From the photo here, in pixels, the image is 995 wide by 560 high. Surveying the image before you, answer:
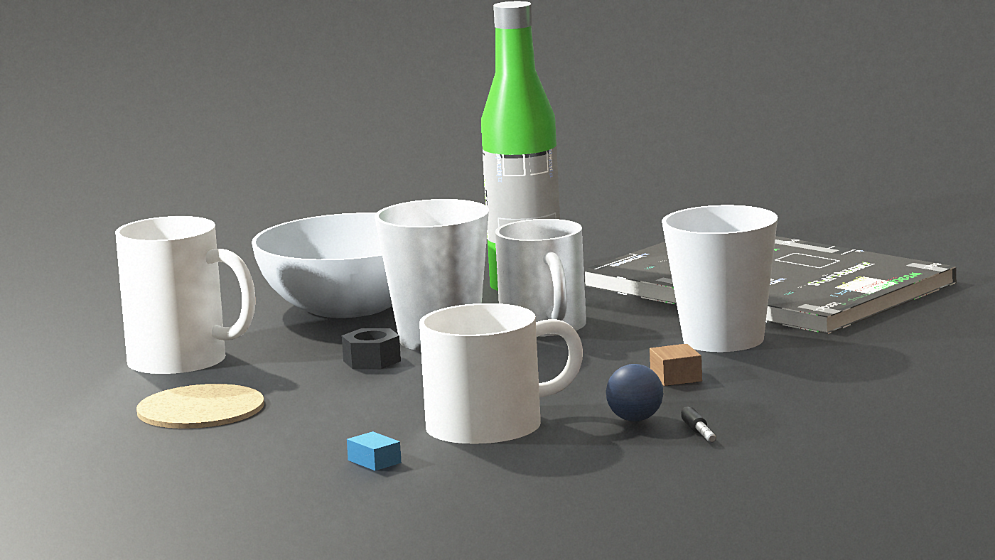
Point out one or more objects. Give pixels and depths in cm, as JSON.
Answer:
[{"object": "bottle", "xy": [517, 132], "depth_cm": 231.1}, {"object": "bowl", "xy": [326, 278], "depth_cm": 225.5}]

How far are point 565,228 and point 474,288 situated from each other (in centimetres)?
10.4

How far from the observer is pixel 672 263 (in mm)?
2160

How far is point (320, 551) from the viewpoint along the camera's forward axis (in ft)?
5.895

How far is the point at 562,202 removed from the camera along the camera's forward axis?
263.4 cm

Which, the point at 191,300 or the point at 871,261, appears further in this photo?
the point at 871,261

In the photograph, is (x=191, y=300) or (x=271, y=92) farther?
(x=271, y=92)

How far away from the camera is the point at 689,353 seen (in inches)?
82.40

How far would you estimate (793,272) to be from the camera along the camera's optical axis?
2.311m

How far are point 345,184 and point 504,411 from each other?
80.4 centimetres

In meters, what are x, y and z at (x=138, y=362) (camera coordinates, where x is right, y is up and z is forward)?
(-0.271, -0.062, 2.188)

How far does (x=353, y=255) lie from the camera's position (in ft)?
7.827

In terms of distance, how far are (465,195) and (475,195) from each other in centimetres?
1.0

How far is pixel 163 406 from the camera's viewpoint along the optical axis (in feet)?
6.848

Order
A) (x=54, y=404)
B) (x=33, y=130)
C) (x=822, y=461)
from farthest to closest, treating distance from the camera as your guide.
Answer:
(x=33, y=130) → (x=54, y=404) → (x=822, y=461)

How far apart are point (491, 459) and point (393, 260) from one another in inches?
11.17

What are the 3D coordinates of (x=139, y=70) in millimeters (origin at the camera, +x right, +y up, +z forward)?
(-415, 243, 3360)

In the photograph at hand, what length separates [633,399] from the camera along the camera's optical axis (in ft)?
6.529
